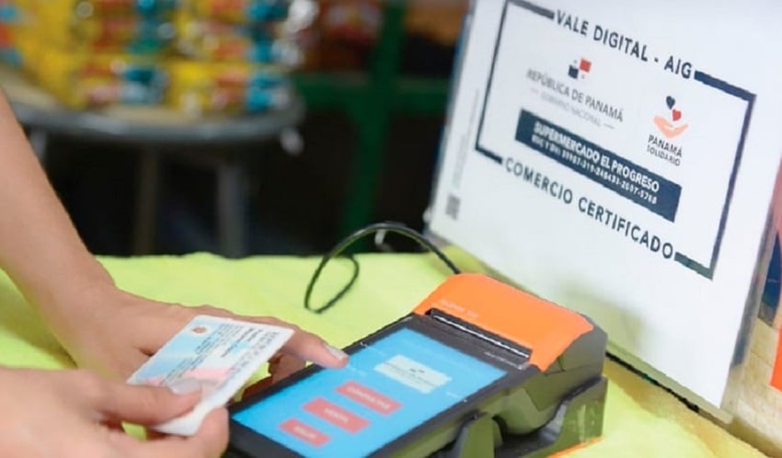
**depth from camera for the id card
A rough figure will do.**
approx. 1.04 m

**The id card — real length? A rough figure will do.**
approx. 0.09 m

